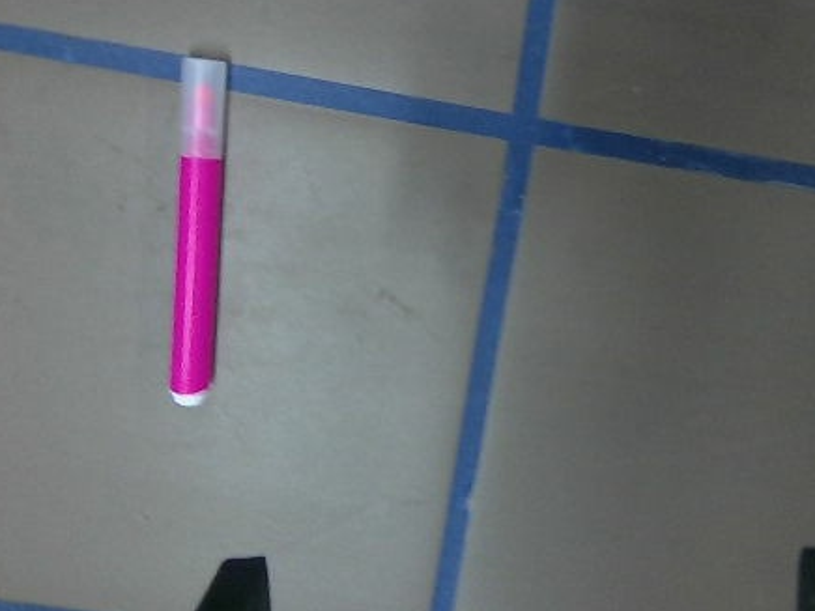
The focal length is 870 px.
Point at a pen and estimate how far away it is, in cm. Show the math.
Position in the image: (204, 75)
Endpoints: (191, 406), (205, 61)
Size in pixels = √((205 - 191)² + (406 - 61)²) = 345 px
Actual size ≈ 13.7 cm
Distance = focal length × actual size / size in pixels = 870 × 13.7 / 345 = 34.5 cm
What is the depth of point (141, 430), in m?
0.356
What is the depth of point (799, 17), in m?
0.324
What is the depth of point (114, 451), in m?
0.358
